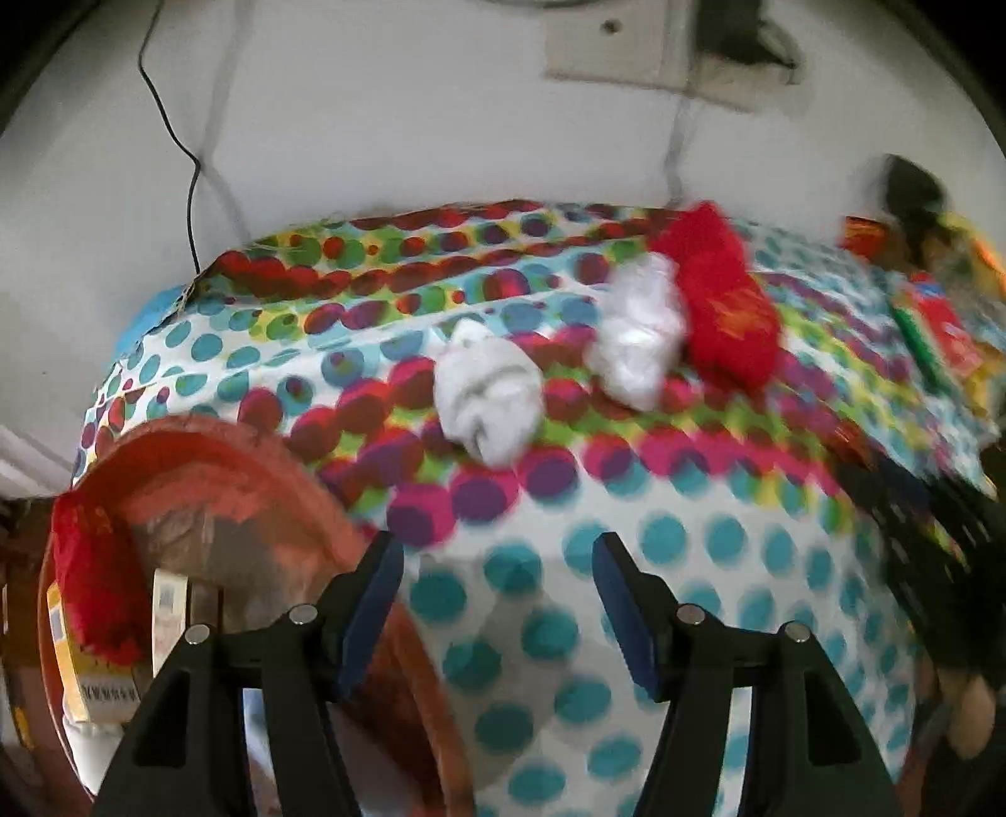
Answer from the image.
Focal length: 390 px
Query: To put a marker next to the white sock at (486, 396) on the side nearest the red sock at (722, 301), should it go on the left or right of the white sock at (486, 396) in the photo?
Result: Right.
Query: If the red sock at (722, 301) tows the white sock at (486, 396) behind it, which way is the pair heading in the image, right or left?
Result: Right.
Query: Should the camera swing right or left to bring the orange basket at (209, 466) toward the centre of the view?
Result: Left.
